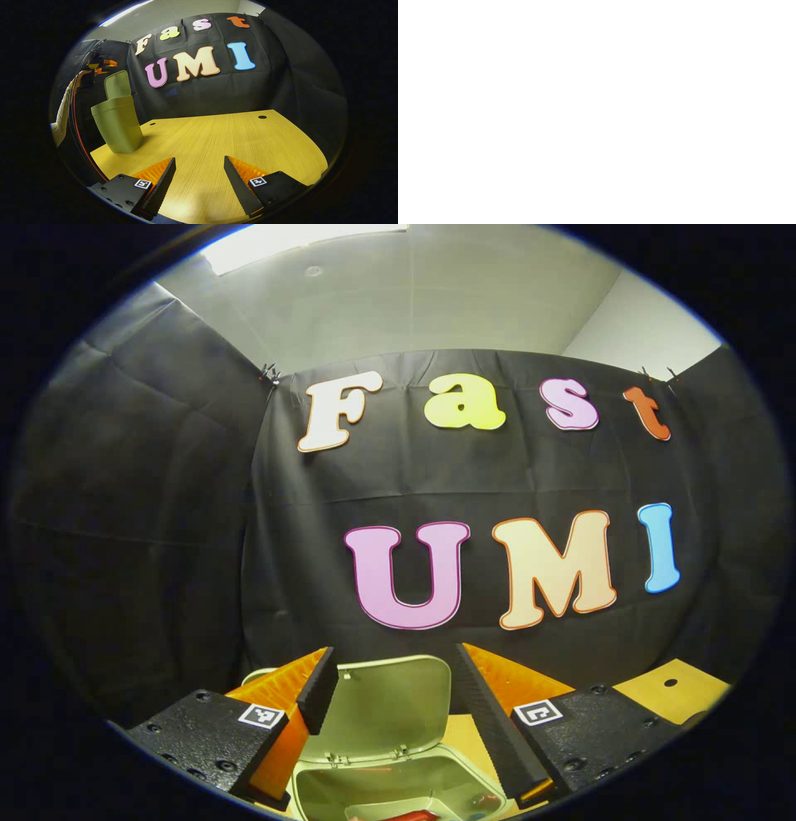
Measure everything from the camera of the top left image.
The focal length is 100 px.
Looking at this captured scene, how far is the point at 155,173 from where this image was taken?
100 mm

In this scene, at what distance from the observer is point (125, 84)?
0.43 meters

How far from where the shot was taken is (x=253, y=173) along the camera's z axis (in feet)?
0.29

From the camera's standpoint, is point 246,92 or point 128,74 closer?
point 246,92

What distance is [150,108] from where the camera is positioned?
37.68 inches

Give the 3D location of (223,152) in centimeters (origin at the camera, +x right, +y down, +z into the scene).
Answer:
(8.7, 11.2, 31.1)

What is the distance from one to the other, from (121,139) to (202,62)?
2.439 feet

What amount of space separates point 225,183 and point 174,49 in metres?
1.01

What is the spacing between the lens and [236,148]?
1.032 feet

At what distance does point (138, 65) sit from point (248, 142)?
123.2cm

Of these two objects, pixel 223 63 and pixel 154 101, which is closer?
pixel 223 63

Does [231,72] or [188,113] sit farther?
[188,113]

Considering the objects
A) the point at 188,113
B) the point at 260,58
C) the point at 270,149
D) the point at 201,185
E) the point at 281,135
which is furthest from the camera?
the point at 188,113

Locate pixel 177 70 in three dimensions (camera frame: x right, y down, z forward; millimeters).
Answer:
(-160, -466, 715)

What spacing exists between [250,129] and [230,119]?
0.18 metres

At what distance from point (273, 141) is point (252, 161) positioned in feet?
0.46

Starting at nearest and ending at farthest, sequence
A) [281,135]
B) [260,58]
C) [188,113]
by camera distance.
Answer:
[281,135]
[260,58]
[188,113]

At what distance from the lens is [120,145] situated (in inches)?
14.52

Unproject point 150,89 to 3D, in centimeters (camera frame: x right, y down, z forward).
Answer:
(-44.3, -35.8, 86.5)

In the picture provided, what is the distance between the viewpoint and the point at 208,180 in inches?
8.24

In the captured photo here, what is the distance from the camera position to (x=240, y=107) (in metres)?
0.68

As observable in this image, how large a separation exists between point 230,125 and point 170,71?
2.204 ft

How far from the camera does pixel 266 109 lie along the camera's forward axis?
61.4 centimetres
